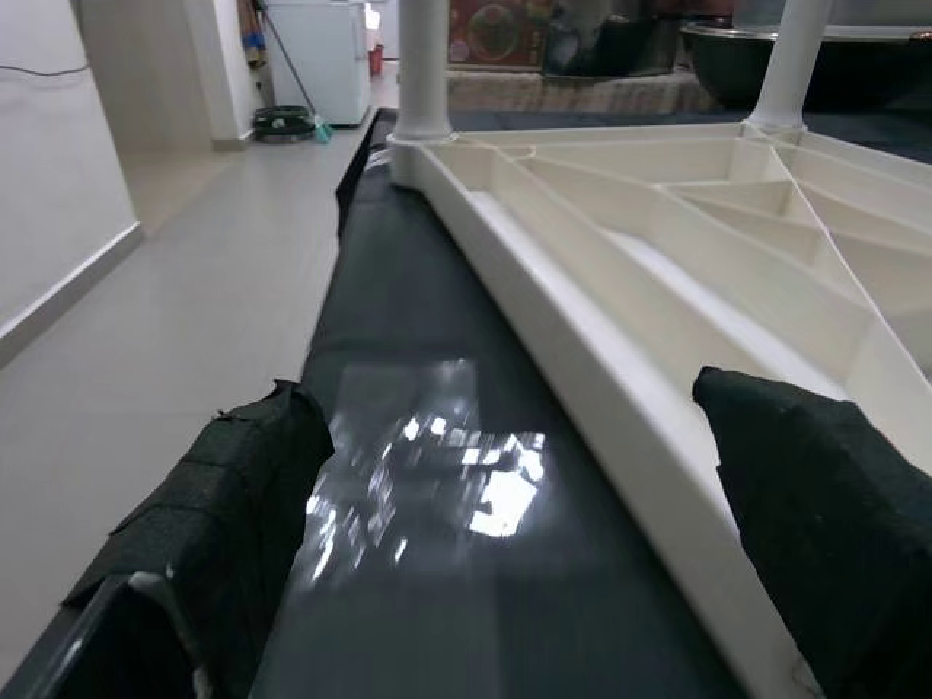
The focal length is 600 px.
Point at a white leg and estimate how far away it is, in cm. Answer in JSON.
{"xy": [778, 112], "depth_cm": 49.9}
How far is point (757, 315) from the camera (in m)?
0.264
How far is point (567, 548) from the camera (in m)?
0.164
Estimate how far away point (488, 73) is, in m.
1.052
